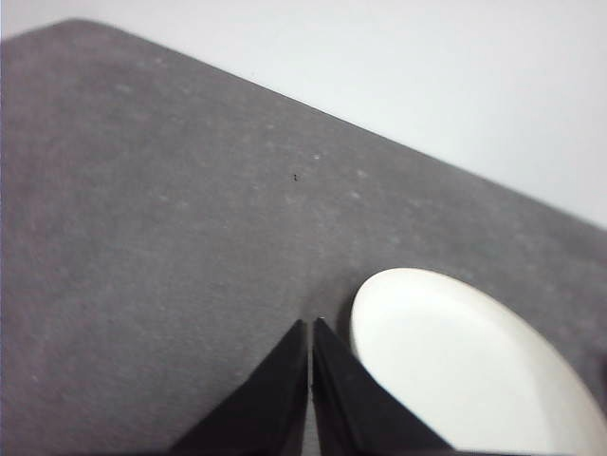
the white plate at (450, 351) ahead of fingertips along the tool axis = 17.8 cm.
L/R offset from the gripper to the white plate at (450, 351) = Right: 10.8 cm.
